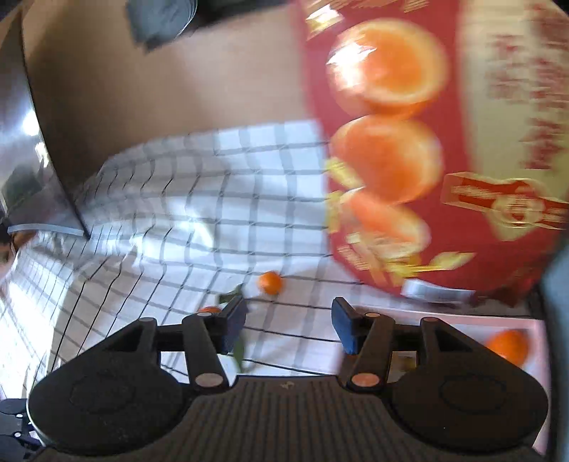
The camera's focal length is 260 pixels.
Query: Work out how far pixel (108,262) is from pixel (509,235). [metres] Return JSON.
Result: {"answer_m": 0.54}
Query: I want to know how far pixel (418,262) is from pixel (370,99). [metres] Return JSON.
Result: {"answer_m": 0.14}
Query: Which of these is closer to the viewer: pixel (370,99) or pixel (351,336)? Return JSON.
Result: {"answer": "pixel (351,336)"}
Query: what is distance between pixel (351,336) and pixel (227,70)
[metres] Return JSON.
Result: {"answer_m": 0.30}
Query: i need the depth for pixel (227,70)
[metres] Return JSON.
Result: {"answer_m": 0.26}
